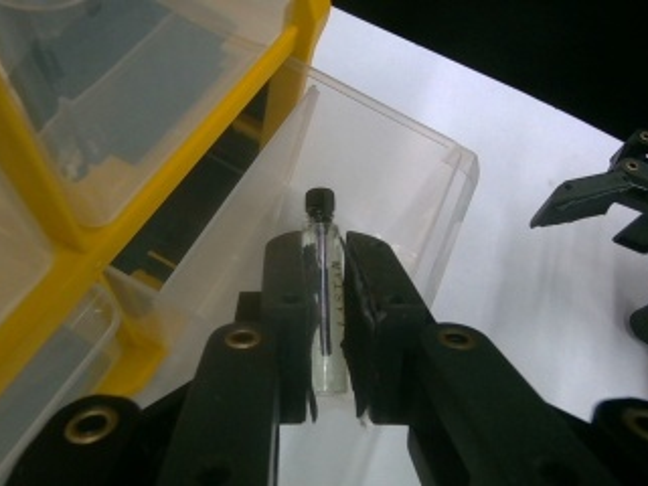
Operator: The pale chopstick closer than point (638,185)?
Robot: I can't answer that: there isn't a pale chopstick in the photo.
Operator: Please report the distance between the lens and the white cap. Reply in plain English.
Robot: This photo doesn't show any white cap.
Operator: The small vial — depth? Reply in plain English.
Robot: I'd say 3.5in.
